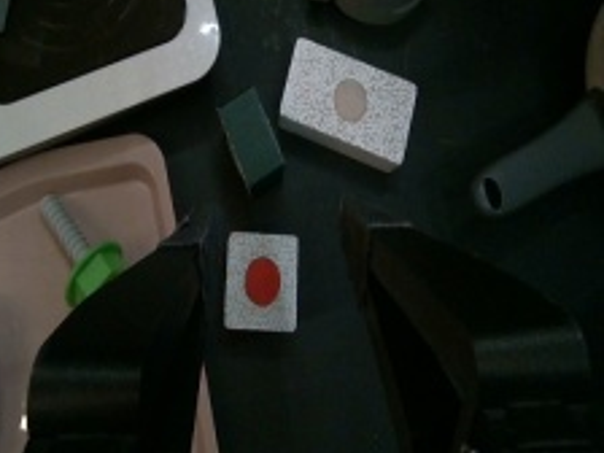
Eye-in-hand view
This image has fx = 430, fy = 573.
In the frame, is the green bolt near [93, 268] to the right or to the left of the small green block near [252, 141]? left
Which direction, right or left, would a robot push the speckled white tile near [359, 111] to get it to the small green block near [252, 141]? left
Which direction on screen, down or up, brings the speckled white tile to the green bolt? down
